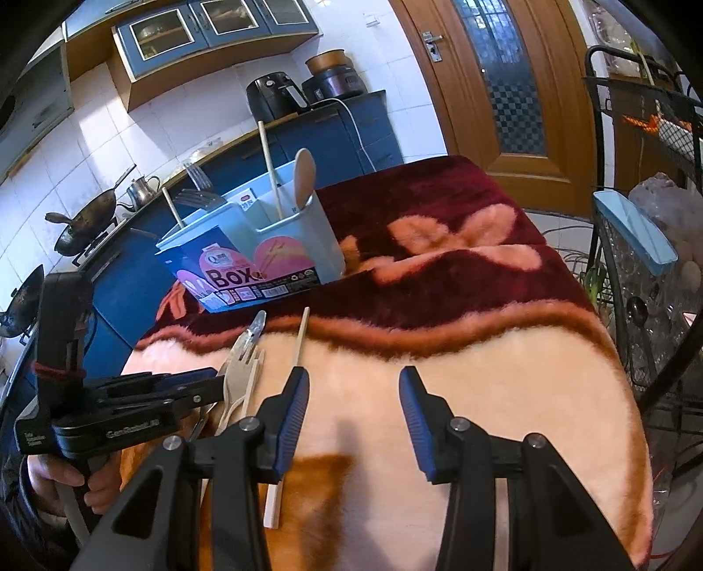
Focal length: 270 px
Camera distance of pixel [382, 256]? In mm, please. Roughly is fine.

281 millimeters

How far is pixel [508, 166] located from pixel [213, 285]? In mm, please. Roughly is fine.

1415 millimeters

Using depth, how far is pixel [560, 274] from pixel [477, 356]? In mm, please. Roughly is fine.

98 millimeters

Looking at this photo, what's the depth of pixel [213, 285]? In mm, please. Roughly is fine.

258 millimeters

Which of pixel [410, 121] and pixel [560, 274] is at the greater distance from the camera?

Pixel [410, 121]

